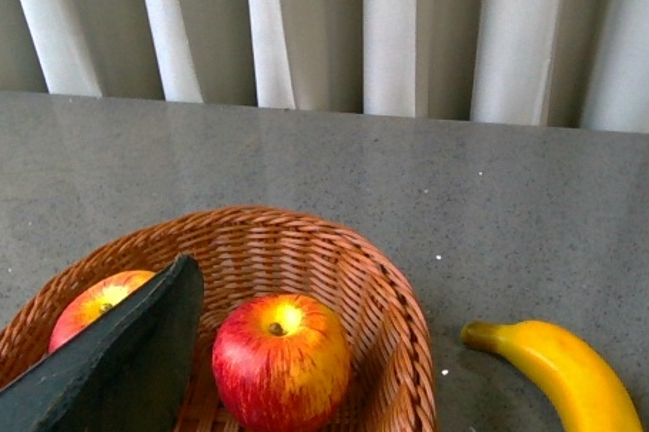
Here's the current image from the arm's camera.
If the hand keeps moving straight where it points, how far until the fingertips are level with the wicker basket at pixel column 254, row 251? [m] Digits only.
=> 0.240
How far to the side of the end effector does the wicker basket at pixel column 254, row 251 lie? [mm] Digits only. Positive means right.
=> -95
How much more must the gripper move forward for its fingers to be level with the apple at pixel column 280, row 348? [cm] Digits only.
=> 12.2
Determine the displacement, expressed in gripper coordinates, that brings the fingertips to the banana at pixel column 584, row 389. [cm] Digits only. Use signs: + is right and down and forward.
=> [11.2, 21.2, 13.8]
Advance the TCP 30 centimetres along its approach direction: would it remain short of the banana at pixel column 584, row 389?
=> Nope
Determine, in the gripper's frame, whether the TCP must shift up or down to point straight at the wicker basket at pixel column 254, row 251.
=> down
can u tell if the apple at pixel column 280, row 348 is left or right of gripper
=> left
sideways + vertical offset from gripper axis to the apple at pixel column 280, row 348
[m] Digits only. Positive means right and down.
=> [-0.057, 0.158]
